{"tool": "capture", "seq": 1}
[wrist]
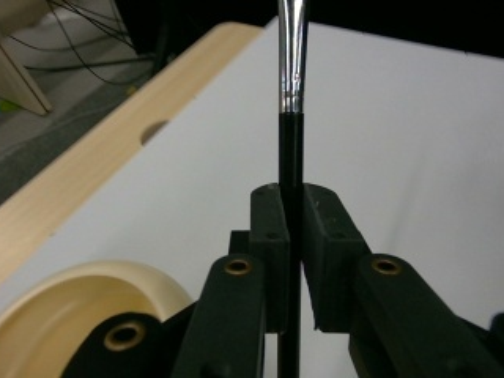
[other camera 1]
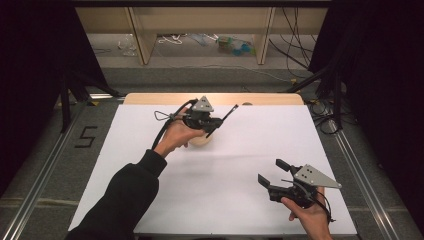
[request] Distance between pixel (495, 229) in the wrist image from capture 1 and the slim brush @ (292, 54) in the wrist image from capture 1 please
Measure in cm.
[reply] 24.8
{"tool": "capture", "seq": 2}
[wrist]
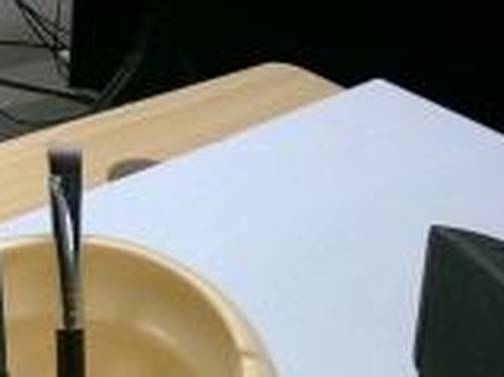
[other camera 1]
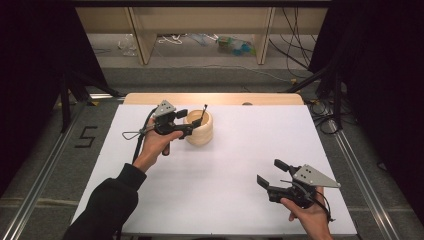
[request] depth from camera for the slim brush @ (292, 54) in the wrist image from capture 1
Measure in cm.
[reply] 8.8
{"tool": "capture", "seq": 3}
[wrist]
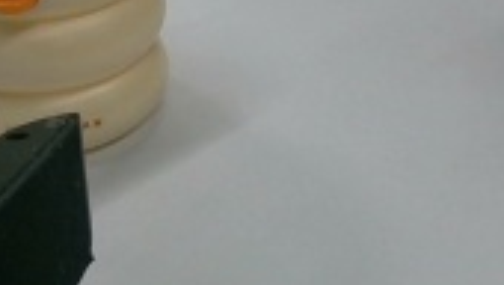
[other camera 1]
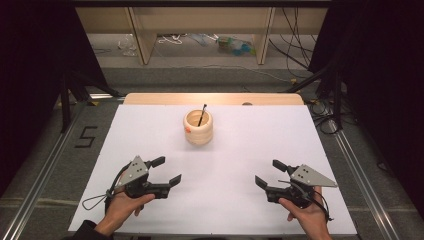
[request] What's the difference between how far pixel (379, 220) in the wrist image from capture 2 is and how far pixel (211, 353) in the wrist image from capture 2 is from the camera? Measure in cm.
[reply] 23.0
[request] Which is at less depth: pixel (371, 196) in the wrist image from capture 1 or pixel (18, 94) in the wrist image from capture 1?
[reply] pixel (371, 196) in the wrist image from capture 1
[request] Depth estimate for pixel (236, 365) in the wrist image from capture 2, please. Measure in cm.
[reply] 16.6
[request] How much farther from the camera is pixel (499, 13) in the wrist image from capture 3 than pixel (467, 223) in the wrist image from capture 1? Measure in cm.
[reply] 15.0
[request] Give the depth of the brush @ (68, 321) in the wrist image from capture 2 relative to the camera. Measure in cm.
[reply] 16.4
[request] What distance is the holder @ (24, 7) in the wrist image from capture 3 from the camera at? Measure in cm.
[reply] 22.1
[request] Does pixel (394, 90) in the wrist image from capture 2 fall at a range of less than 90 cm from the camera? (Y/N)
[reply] Y.
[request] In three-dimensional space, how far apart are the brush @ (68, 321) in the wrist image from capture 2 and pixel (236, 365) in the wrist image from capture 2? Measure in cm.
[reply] 4.2
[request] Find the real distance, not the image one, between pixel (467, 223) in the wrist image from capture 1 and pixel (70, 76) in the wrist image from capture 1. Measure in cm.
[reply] 185.2
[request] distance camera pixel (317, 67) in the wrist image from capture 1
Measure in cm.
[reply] 40.0
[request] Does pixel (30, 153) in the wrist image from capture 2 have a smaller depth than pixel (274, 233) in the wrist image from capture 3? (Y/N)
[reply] N.
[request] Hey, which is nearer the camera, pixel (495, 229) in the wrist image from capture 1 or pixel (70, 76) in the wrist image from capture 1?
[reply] pixel (495, 229) in the wrist image from capture 1
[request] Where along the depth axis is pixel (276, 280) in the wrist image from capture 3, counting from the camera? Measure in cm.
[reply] 23.1
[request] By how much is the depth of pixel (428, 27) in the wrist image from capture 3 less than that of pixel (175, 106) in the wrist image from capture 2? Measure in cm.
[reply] 14.5
